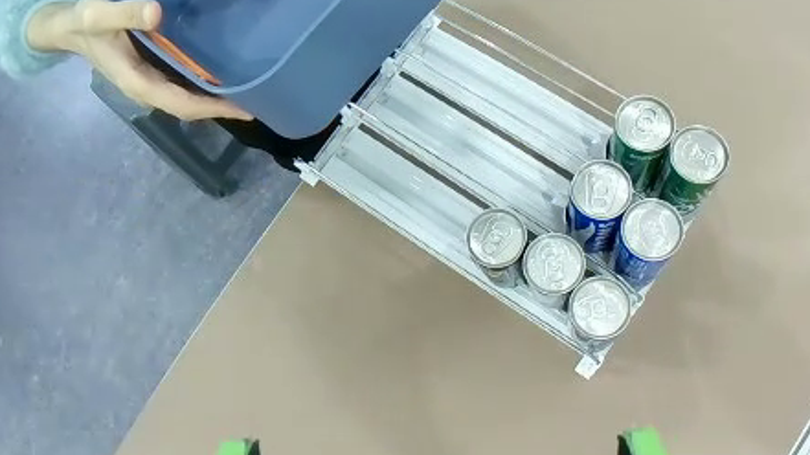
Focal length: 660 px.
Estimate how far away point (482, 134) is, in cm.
70.0
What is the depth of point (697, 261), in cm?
64.0
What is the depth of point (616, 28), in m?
0.71
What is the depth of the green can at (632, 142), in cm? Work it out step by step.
Actual size ≈ 4.7 cm
Endpoints: (612, 136), (665, 152)
Size in the image = √((665 - 612)² + (152 - 136)²) = 55 px
Depth = focal length × actual size / size in the image = 660 × 4.7 / 55 = 56.4 cm
